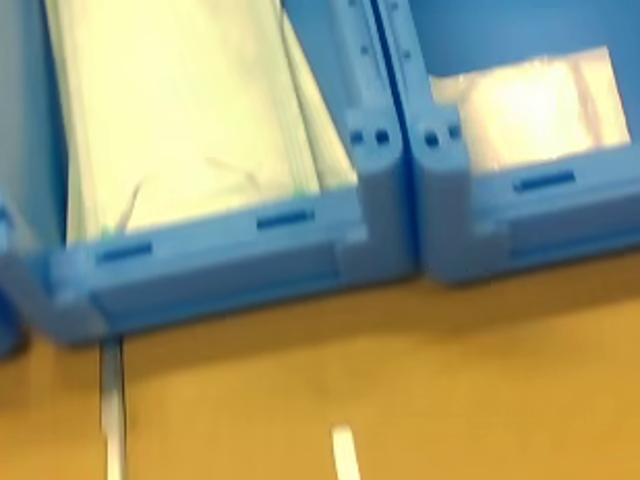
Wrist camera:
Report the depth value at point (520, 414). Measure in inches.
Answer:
approx. 18.4 in
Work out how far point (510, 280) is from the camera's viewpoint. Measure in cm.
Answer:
approx. 50.1 cm
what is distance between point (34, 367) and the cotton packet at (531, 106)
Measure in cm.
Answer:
approx. 22.3 cm
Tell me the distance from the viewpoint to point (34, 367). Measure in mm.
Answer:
approx. 507 mm
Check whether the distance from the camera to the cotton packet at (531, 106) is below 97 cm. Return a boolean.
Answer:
true
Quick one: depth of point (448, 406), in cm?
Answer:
approx. 47.3 cm
